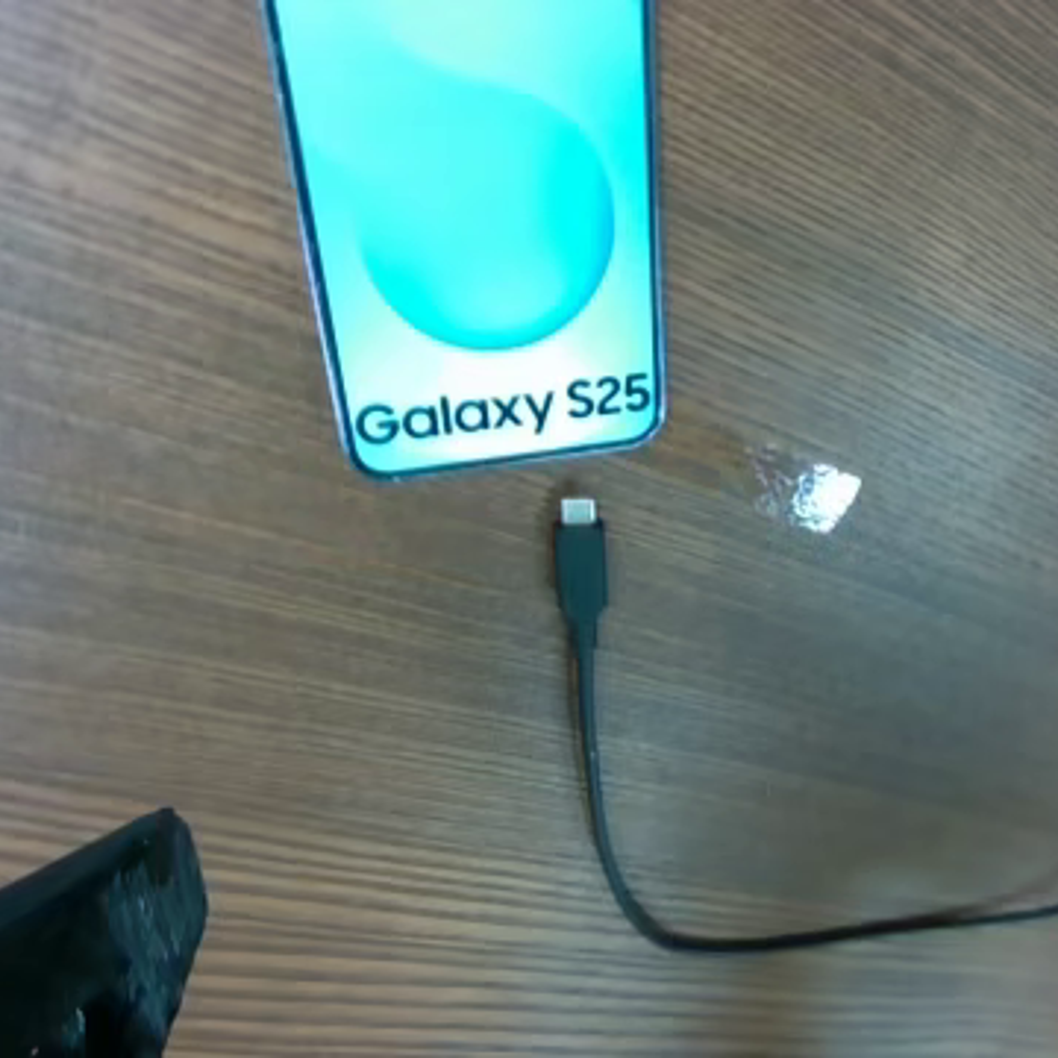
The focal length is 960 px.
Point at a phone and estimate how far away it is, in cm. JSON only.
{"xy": [468, 104], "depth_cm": 17.9}
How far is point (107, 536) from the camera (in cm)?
19.7
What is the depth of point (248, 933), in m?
0.250
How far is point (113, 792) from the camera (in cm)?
22.1
